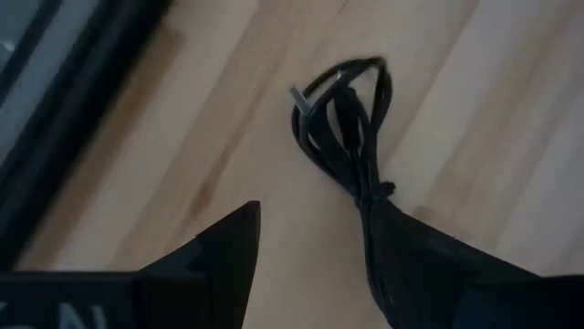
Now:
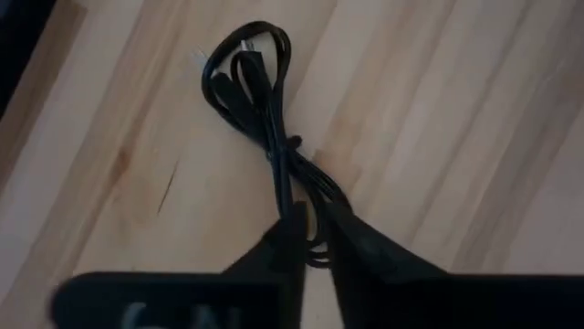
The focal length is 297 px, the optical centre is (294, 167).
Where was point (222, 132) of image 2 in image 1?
[312, 175]
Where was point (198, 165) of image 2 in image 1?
[283, 209]
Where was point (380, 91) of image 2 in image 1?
[499, 145]
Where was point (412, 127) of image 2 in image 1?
[536, 190]
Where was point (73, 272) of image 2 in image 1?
hidden
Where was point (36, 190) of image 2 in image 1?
[116, 216]
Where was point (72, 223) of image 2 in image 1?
[147, 254]
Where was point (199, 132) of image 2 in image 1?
[287, 173]
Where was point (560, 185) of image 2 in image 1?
out of view
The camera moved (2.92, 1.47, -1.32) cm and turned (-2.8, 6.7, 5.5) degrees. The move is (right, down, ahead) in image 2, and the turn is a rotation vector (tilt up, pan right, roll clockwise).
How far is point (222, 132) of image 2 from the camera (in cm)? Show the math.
Same point in image 1: (312, 175)
Lens distortion: small
Without the rotation = (312, 175) rotated by (2.8, -6.7, -5.5) degrees = (277, 160)
Disparity in x = 277 - 222 = 55 px
Pixels from centre = 277 - 294 = -17 px
Depth = (focal length × move right - pixels from centre × move ahead) / disparity = (297 × 2.92 - (-17) × (-1.32)) / 55 = (867.24 - 22.44) / 55 = 844.8 / 55 = 15.4 cm
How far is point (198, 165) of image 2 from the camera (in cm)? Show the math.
Same point in image 1: (283, 209)
Lens distortion: small
Without the rotation = (283, 209) rotated by (2.8, -6.7, -5.5) degrees = (252, 197)
Disparity in x = 252 - 198 = 54 px
Pixels from centre = 252 - 294 = -42 px
Depth = (focal length × move right - pixels from centre × move ahead) / disparity = (297 × 2.92 - (-42) × (-1.32)) / 54 = (867.24 - 55.44) / 54 = 811.8 / 54 = 15.0 cm
